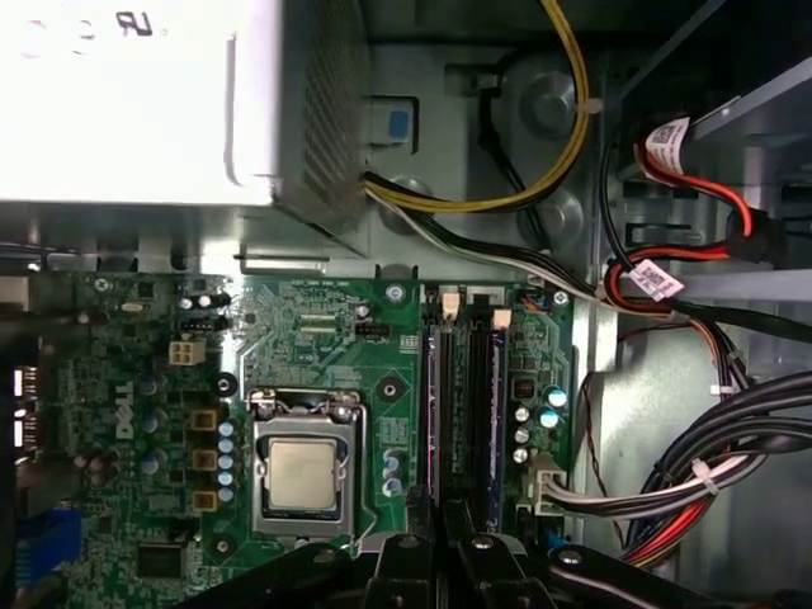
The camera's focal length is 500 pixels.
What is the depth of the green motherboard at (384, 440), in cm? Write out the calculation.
Real span ≈ 24.0 cm
Opposite edges: (42, 440), (569, 440)
Apparent span = 569 − 42 = 527 px
Distance = focal length × real span / apparent span = 500 × 24.0 / 527 = 22.8 cm
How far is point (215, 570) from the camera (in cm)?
23.0
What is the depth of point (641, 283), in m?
0.16
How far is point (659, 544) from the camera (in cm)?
17.2
